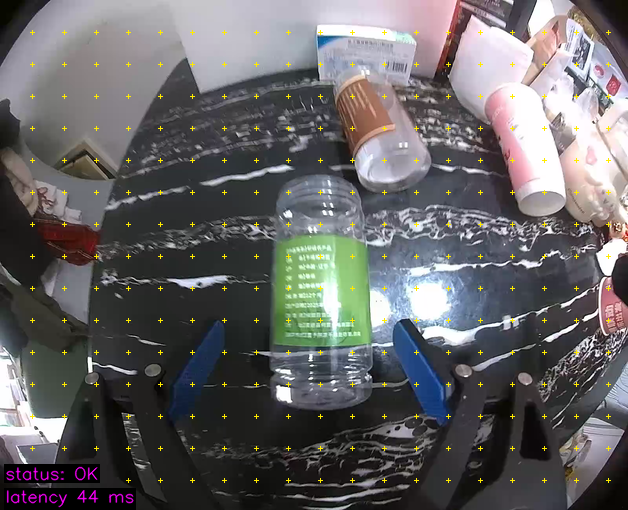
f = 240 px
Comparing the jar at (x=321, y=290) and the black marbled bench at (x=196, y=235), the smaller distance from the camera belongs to the jar.
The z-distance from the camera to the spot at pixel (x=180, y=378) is 68 millimeters.
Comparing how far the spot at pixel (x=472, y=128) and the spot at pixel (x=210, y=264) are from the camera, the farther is the spot at pixel (x=472, y=128).
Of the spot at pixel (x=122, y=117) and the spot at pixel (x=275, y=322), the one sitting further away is the spot at pixel (x=122, y=117).
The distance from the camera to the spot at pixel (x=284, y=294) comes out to 125 millimeters.
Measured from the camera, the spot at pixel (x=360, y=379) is 112 millimeters away.
